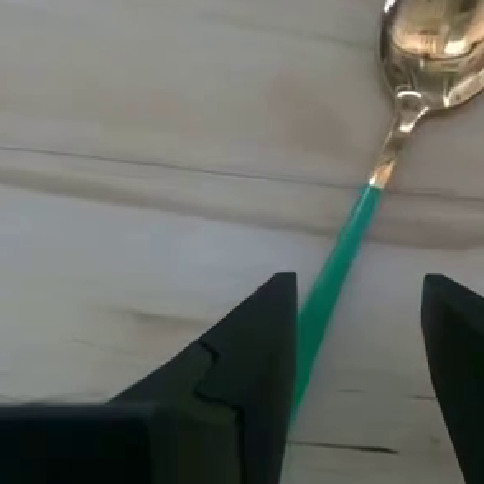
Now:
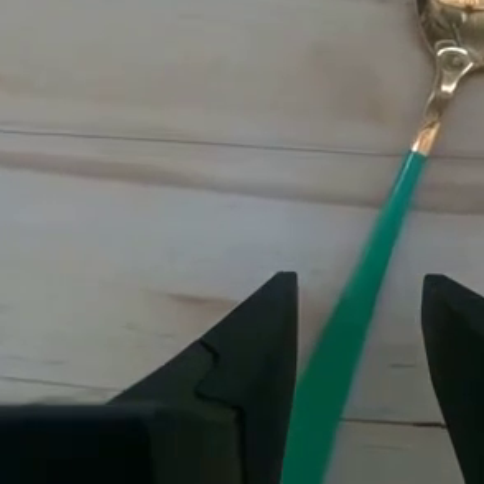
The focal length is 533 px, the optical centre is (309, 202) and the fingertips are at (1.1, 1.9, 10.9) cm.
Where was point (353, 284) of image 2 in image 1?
[307, 309]
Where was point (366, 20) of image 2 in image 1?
[331, 61]
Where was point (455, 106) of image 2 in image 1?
[411, 145]
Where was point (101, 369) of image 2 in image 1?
[59, 383]
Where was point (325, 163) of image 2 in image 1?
[285, 192]
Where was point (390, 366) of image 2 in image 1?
[339, 390]
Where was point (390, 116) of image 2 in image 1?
[349, 151]
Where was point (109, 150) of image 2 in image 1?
[76, 168]
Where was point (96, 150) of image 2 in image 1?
[63, 167]
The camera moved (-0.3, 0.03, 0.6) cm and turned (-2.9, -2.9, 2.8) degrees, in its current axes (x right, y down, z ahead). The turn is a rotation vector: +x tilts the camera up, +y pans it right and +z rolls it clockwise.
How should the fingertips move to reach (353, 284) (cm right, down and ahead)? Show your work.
Same point in image 1: (307, 309)
Lens distortion: small
With the camera's turn undone = (307, 309) rotated by (2.9, 2.9, -2.8) degrees = (338, 281)
Disparity in x = 338 − 353 = -15 px
Pixels from centre = 338 − 309 = 29 px
Depth = (focal length × move right − pixels from centre × move ahead) ÷ disparity = (533 × (-0.3) − 29 × 0.6) ÷ (-15) = (-159.9 − 17.4) ÷ (-15) = -177.3 ÷ (-15) = 11.8 cm
Right of the camera = (x − centre x) × depth ÷ focal length = (353 − 309) × 11.8 ÷ 533 = 1.0 cm
Down from the camera = (y − centre y) × depth ÷ focal length = (284 − 202) × 11.8 ÷ 533 = 1.8 cm
Offset = (right, down, depth) − fingertips = (1.0, 1.8, 11.8) − (1.1, 1.9, 10.9) = (-0.1, -0.1, 0.9) cm
If I closed now, would that point be between the fingertips? maybe
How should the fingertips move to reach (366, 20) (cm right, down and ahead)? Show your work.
Same point in image 1: (331, 61)
Lens distortion: small
With the camera's turn undone = (331, 61) rotated by (2.9, 2.9, -2.8) degrees = (351, 30)
Disparity in x = 351 − 366 = -15 px
Pixels from centre = 351 − 309 = 42 px
Depth = (focal length × move right − pixels from centre × move ahead) ÷ disparity = (533 × (-0.3) − 42 × 0.6) ÷ (-15) = (-159.9 − 25.2) ÷ (-15) = -185.1 ÷ (-15) = 12.3 cm
Right of the camera = (x − centre x) × depth ÷ focal length = (366 − 309) × 12.3 ÷ 533 = 1.3 cm
Down from the camera = (y − centre y) × depth ÷ focal length = (20 − 202) × 12.3 ÷ 533 = -4.2 cm
Offset = (right, down, depth) − fingertips = (1.3, -4.2, 12.3) − (1.1, 1.9, 10.9) = (0.2, -6.1, 1.4) cm
If I closed now, would that point be between the fingertips? no
